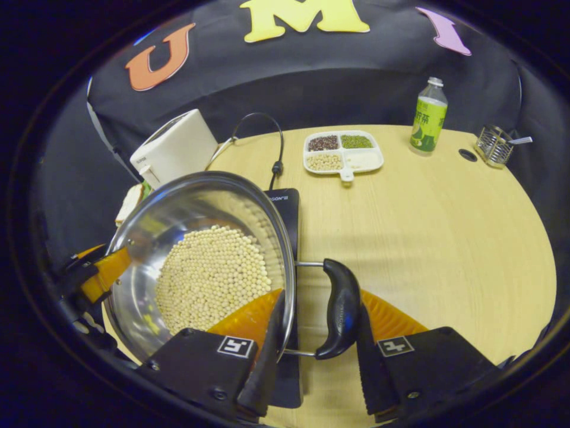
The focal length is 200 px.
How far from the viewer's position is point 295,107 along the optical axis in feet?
1.606

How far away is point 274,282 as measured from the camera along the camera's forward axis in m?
0.169

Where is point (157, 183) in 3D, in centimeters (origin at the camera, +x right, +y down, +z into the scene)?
(-27.8, -7.5, 33.9)

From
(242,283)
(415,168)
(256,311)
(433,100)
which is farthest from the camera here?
(415,168)

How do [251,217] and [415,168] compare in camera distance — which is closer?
[251,217]

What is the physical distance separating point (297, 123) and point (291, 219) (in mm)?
446

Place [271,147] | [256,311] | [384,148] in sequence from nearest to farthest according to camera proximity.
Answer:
[256,311] < [384,148] < [271,147]

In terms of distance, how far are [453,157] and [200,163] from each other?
2.042 ft

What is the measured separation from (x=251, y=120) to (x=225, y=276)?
0.495 meters

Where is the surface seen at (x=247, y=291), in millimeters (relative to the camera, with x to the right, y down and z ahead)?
(-40, 87, 175)

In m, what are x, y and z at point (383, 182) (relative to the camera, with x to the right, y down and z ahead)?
(0.179, -0.068, 0.309)

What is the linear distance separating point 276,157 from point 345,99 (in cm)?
31.3

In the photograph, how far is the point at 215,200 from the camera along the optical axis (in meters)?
0.211

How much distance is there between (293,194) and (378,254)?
0.153 metres

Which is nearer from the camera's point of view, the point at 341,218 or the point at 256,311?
the point at 256,311

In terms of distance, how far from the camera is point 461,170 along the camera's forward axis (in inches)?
10.98

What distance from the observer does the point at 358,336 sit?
0.077 metres

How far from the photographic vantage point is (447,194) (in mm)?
256

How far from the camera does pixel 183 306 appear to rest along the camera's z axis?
17.7 centimetres

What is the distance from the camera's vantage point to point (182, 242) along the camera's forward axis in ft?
0.768

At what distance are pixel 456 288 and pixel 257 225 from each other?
0.922 ft

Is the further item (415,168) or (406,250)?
(415,168)

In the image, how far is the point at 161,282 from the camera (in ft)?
0.665
